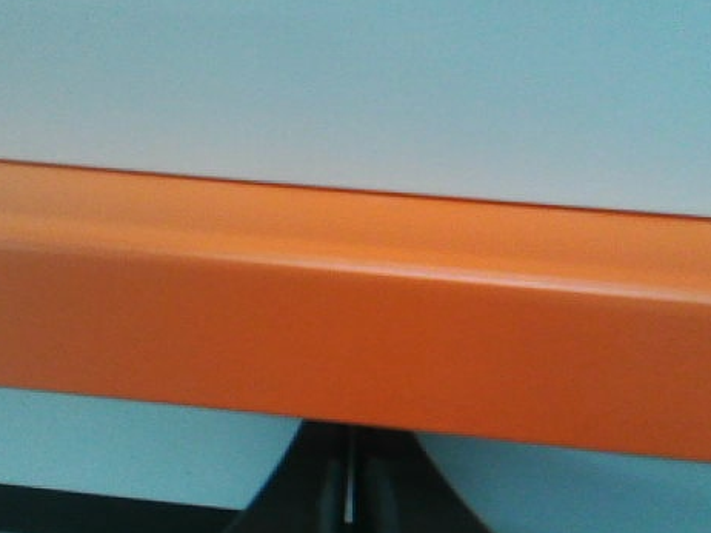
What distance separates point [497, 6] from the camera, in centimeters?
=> Roughly 8.3 cm from the viewpoint.
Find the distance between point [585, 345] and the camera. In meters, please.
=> Point [585, 345] sits about 0.079 m away.
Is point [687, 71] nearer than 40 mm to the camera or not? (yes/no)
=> no
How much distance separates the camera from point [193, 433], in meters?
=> That's 0.142 m.
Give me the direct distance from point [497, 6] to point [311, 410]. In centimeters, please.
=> My estimate is 5.1 cm.
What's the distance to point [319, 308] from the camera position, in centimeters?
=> Looks like 8.3 cm.
